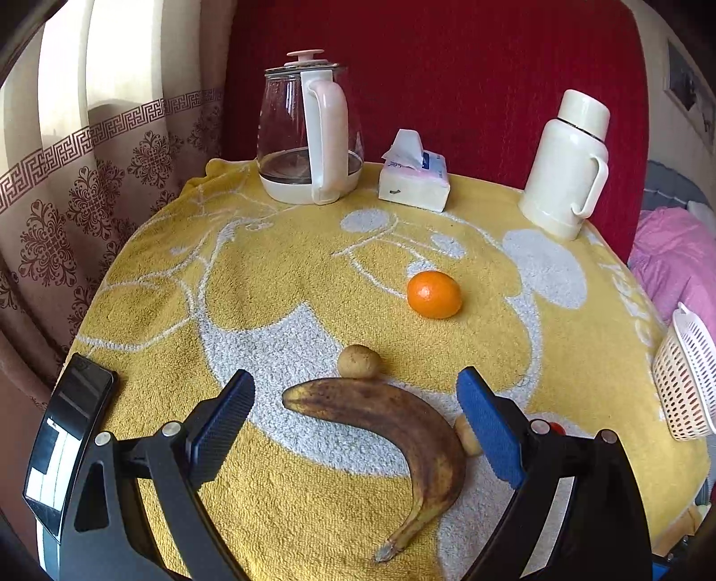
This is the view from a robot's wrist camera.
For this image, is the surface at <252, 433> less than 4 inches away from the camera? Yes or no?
No.
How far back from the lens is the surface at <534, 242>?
I'd say 317 millimeters.
